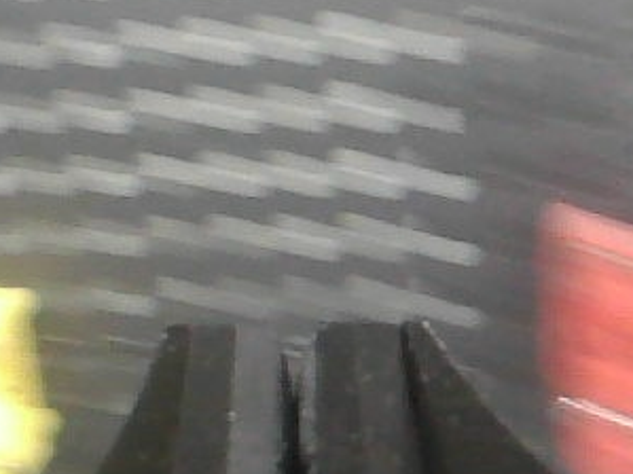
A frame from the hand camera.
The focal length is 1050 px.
1. From the camera's point of view, how much farther is the spot at (109,257) than the spot at (170,345)? Reply in plain English.
The gap is 160 mm.
2. What is the distance between the camera and the spot at (583,432)? Reply in plain English.
It's roughly 260 mm from the lens.
3. Please tell me the depth of the spot at (422,221) as seen from the camera. Reply in plain English.
It's about 250 mm away.
4. How much distance lies between the spot at (583,432) and the spot at (109,257), point to point? Reply in plain English.
Roughly 124 mm in a straight line.
5. Quick sanity check: the spot at (327,282) more than 200 mm out from the camera? True or false?
True
6. Let me know the depth of the spot at (314,163). Reply in plain English.
The depth is 250 mm.
7. In this picture, how far from the camera is the spot at (329,5)? Reply in plain English.
235 mm from the camera.
